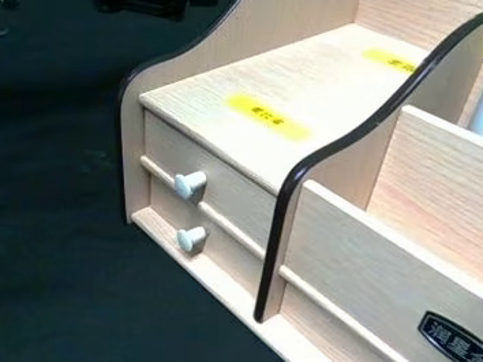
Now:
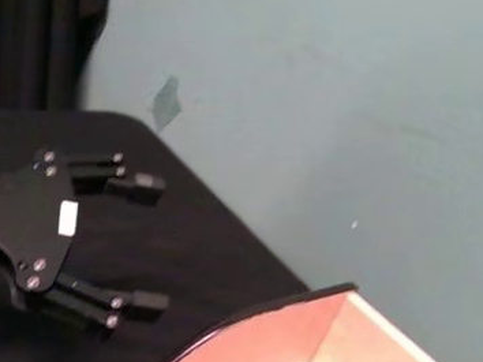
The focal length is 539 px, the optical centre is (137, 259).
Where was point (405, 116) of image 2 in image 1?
out of view
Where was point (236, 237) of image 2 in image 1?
hidden
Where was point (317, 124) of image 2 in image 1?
out of view
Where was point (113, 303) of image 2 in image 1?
out of view
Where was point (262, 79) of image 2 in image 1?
out of view
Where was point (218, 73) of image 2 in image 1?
out of view
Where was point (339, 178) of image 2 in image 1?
out of view
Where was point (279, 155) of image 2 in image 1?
out of view
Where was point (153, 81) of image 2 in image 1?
out of view
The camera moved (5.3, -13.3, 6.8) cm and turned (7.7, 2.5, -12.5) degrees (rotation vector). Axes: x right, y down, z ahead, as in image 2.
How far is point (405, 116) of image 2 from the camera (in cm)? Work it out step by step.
Same point in image 1: out of view, so can't triangulate
Depth ≈ 41.0 cm
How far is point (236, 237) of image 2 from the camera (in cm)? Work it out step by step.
Same point in image 1: hidden, so can't triangulate
Depth ≈ 56.6 cm
